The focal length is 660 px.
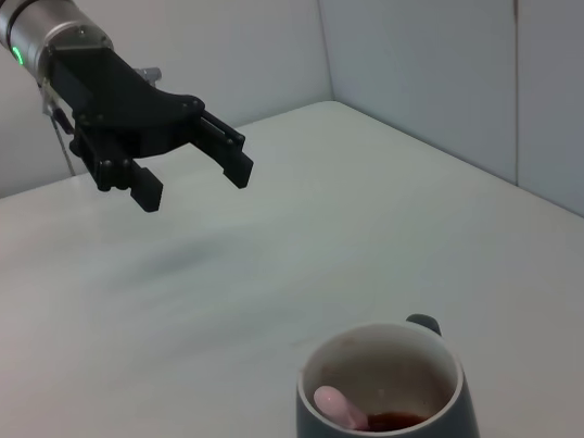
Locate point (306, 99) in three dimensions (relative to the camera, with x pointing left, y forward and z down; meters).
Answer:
(-0.022, 0.963, -0.175)

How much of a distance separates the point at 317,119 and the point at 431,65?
23.2 cm

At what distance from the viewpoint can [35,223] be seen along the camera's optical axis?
0.750 meters

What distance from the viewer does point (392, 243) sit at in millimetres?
587

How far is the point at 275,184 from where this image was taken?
29.17 inches

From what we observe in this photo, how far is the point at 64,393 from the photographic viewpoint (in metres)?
0.481

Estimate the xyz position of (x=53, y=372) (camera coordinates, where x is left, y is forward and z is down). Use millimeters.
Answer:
(181, 505, 116)

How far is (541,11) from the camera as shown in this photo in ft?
1.752

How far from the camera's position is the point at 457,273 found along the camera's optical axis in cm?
53.1

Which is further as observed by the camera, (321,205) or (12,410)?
(321,205)

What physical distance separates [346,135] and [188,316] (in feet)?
1.249

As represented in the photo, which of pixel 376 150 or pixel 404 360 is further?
pixel 376 150

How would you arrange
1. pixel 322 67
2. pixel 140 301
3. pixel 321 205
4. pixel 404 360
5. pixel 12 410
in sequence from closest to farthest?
pixel 404 360, pixel 12 410, pixel 140 301, pixel 321 205, pixel 322 67

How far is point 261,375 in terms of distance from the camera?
46.3 centimetres

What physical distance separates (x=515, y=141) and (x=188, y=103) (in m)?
0.324

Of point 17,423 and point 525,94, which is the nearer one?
point 17,423

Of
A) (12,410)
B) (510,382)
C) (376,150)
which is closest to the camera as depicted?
(510,382)

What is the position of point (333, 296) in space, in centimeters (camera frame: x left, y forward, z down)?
(-3.4, 53.1, 6.2)

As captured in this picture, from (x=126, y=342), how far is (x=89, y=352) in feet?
0.095

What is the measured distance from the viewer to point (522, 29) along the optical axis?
560 millimetres

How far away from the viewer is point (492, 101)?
63.1 cm

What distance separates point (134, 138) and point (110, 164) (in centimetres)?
3.4

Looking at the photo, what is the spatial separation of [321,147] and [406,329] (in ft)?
1.614
